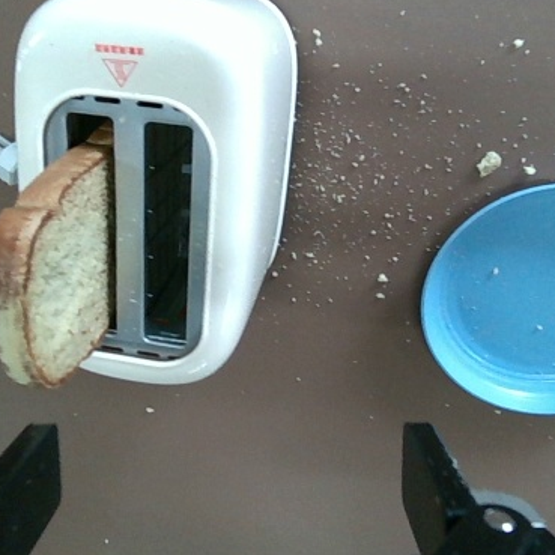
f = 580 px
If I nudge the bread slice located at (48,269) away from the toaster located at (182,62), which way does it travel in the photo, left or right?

Left

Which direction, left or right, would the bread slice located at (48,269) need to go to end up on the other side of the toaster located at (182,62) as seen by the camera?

Right

